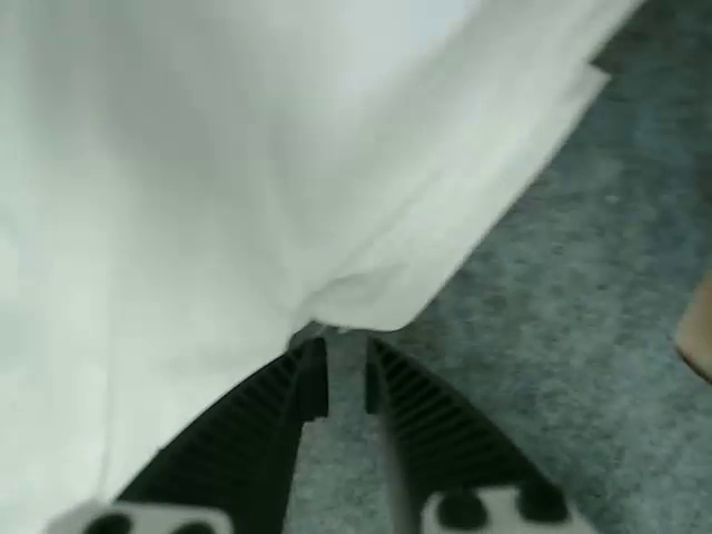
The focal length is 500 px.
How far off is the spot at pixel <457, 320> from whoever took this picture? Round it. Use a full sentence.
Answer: In camera coordinates, the spot at pixel <457, 320> has a depth of 19 centimeters.
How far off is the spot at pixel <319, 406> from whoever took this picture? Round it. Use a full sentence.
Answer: In camera coordinates, the spot at pixel <319, 406> has a depth of 12 centimeters.
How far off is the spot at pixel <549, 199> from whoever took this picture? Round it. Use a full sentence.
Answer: In camera coordinates, the spot at pixel <549, 199> has a depth of 17 centimeters.
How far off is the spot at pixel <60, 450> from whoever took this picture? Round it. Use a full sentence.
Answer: In camera coordinates, the spot at pixel <60, 450> has a depth of 22 centimeters.
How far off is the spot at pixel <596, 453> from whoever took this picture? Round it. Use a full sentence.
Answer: In camera coordinates, the spot at pixel <596, 453> has a depth of 21 centimeters.
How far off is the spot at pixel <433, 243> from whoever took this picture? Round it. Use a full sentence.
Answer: In camera coordinates, the spot at pixel <433, 243> has a depth of 18 centimeters.
